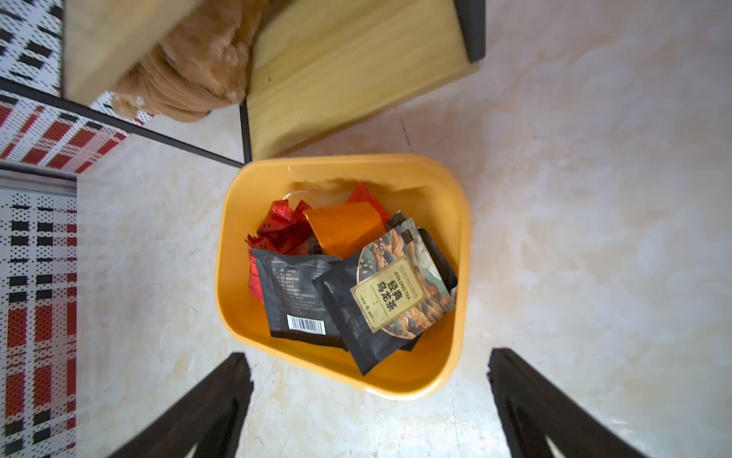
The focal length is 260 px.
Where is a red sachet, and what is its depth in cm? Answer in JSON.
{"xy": [362, 194], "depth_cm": 24.1}
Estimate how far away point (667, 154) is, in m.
0.177
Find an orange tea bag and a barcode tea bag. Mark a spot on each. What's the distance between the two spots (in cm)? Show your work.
Orange tea bag: pixel (347, 226), depth ~ 21.8 cm
Barcode tea bag: pixel (298, 318), depth ~ 22.9 cm
Gap in the image plane ~ 8.9 cm
Depth gap = 22.9 - 21.8 = 1.1 cm
Total distance = sqrt(gap in the image plane**2 + depth gap**2) = sqrt(8.9**2 + 1.1**2) = 9.0 cm
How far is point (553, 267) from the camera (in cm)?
20.0
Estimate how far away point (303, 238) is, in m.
0.265
